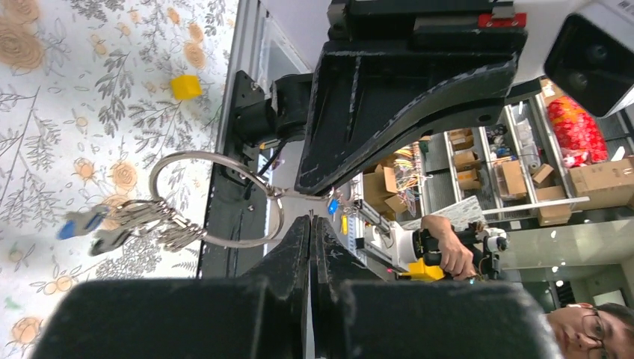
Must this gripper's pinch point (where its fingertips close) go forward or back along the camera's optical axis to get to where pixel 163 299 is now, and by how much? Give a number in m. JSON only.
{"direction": "back", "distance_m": 0.118}

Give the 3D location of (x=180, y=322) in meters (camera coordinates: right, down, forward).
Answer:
(-0.013, 0.013, 0.030)

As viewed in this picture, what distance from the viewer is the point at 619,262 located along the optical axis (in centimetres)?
366.5

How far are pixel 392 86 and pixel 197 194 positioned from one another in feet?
1.07

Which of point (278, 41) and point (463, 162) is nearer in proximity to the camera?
point (278, 41)

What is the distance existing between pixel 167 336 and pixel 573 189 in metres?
4.09

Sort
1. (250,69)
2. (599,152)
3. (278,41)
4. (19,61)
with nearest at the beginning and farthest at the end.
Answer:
(19,61)
(250,69)
(278,41)
(599,152)

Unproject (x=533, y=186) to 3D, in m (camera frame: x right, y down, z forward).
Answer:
(2.288, 0.039, 3.389)

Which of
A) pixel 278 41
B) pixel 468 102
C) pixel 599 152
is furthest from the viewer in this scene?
pixel 599 152

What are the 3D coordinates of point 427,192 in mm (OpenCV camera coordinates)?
(1371, 122, 4047)

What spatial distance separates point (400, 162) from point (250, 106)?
2980mm

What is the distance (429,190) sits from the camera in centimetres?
407.7

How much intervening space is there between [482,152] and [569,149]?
0.84 metres

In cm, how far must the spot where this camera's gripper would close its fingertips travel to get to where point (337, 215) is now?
64.7

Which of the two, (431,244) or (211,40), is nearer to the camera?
(211,40)

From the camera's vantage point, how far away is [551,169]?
3.36 m

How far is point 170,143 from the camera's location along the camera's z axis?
40.0 cm

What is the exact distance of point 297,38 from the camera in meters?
0.75

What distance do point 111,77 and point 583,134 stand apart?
4.18 meters

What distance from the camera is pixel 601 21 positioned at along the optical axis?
5.57 inches

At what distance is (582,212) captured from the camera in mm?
3397

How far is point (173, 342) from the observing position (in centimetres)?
2.9

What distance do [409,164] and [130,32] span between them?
10.952 ft

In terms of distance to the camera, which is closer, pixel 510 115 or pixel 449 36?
pixel 449 36

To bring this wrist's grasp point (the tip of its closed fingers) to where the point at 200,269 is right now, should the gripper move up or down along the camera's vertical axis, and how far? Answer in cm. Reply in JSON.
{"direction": "down", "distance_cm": 9.0}

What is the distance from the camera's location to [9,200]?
0.25 metres

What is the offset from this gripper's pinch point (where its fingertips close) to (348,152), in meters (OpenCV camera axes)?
(0.018, -0.035, 0.021)
